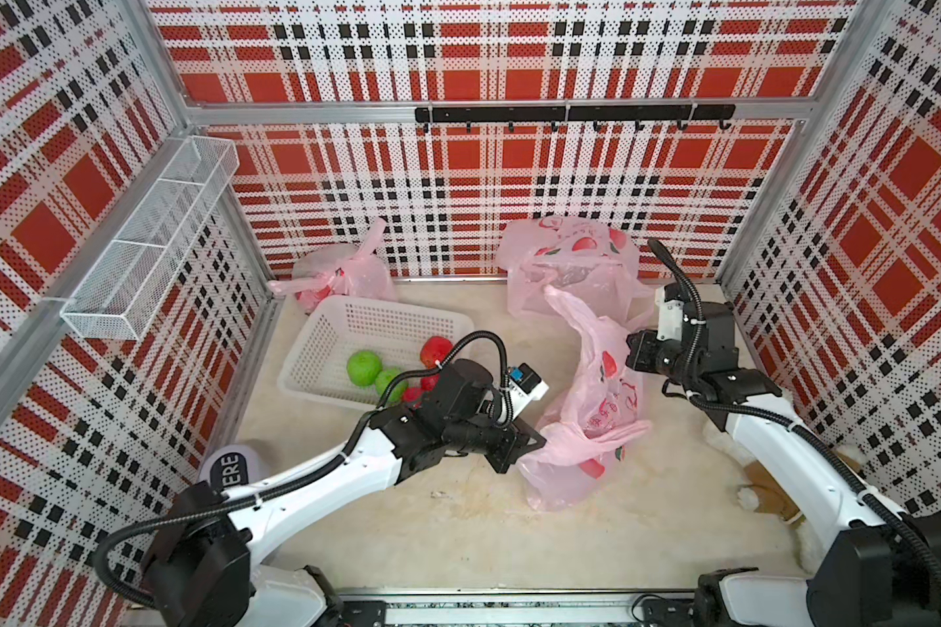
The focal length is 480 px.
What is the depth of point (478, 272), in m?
1.278
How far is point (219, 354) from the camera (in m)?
1.051
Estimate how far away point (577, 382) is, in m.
0.804
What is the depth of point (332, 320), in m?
1.083
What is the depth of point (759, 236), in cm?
112.0
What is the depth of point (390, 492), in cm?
89.3
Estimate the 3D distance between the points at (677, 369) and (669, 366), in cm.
1.7
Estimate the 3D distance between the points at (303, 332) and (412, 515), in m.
0.434
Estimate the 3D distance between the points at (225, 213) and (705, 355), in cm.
99.9
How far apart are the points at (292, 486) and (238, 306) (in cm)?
80.5
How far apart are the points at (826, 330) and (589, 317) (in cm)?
48.9
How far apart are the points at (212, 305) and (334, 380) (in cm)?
30.5
